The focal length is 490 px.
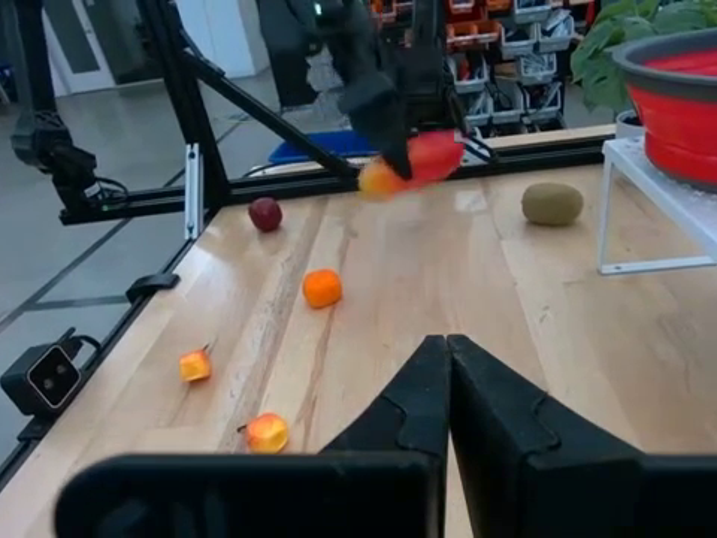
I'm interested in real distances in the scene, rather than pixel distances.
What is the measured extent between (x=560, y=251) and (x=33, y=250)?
3.28 m

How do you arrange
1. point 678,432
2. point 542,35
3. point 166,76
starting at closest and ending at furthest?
point 678,432 → point 166,76 → point 542,35

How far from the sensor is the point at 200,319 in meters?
0.54

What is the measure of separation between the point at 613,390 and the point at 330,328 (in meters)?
0.26

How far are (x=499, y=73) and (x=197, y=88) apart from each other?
190.1 centimetres

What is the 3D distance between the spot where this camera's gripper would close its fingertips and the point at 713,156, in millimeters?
276

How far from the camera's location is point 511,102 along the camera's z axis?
227.1 centimetres

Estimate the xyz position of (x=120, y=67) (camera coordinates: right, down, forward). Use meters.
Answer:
(-2.670, -2.263, 5.638)

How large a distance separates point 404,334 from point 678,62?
12.79 inches

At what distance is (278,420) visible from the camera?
359mm

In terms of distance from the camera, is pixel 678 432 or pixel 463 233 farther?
pixel 463 233

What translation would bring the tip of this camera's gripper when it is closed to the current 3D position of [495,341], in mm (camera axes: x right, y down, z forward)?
(102, 45, 312)

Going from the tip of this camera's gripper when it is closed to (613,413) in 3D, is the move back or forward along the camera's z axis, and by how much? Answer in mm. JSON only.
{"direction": "forward", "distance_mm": 224}

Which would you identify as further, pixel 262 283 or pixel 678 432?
pixel 262 283

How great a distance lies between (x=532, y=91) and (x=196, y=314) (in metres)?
2.17

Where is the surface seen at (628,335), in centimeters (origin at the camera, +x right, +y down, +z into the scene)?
(23.1, 5.7, 39.4)

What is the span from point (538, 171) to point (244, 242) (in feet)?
1.48

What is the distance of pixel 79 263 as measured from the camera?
2.74m

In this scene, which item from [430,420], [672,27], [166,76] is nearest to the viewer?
[430,420]

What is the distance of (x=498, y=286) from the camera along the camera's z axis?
48.9 cm

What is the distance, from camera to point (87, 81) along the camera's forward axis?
561.1 cm

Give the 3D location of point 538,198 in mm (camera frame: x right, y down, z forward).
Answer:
(218, -86, 568)

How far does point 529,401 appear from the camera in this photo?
70 millimetres

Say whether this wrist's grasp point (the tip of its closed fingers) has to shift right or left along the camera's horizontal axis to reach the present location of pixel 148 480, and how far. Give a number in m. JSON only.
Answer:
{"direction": "left", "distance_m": 0.034}

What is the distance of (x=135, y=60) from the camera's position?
5642 mm

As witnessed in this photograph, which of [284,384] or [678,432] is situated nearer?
[678,432]

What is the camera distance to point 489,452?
0.07 meters
